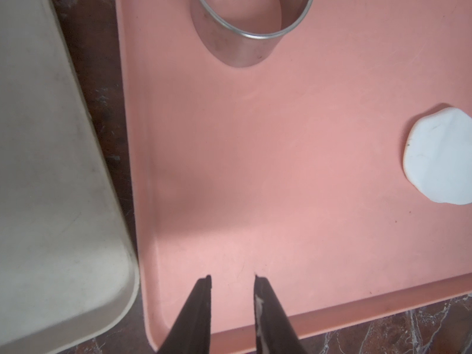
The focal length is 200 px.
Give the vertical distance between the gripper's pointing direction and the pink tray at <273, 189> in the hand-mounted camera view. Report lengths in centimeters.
up 1.2 cm
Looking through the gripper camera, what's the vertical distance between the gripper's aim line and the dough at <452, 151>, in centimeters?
up 2.5 cm
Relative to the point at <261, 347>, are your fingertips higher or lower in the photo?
higher
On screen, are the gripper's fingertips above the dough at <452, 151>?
no
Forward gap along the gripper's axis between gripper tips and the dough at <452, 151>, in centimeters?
around 10.8 cm
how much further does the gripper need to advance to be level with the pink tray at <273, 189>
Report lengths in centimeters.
around 6.7 cm
